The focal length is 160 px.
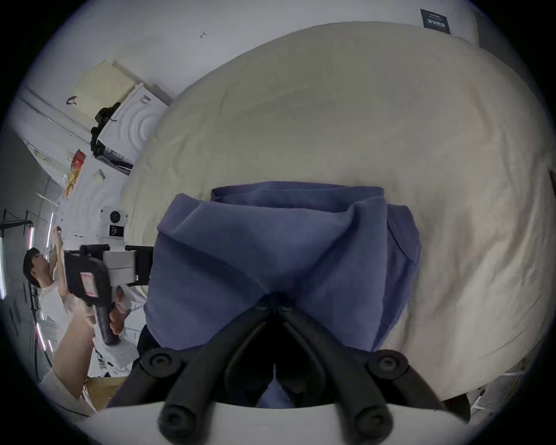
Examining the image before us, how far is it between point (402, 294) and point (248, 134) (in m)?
0.24

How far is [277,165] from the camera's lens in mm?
161

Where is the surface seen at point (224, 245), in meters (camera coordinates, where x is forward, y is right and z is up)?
(0.119, -0.040, -0.017)

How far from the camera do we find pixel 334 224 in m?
0.10

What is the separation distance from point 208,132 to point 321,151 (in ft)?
0.74

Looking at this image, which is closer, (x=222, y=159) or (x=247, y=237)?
(x=247, y=237)

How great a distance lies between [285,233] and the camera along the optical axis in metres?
0.11

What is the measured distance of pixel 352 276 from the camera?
0.09 m

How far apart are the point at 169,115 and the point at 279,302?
992 mm

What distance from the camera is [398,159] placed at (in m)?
0.11

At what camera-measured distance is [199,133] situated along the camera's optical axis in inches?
11.00

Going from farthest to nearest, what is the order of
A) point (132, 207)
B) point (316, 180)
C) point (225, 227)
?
point (132, 207), point (316, 180), point (225, 227)

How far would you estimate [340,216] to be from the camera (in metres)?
0.10

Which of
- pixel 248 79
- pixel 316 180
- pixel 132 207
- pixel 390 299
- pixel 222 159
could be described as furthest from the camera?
pixel 132 207

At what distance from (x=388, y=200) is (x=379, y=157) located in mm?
40

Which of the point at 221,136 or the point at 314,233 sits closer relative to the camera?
the point at 314,233

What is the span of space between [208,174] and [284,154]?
118mm

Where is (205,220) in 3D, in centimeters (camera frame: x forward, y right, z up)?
(12.1, -5.7, 0.2)

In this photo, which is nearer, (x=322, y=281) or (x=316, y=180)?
(x=322, y=281)

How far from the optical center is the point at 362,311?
80 millimetres

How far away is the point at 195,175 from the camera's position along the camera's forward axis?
22.9cm

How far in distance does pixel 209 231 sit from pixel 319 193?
0.293ft

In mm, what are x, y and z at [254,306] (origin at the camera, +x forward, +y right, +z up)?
(87, -14, -48)
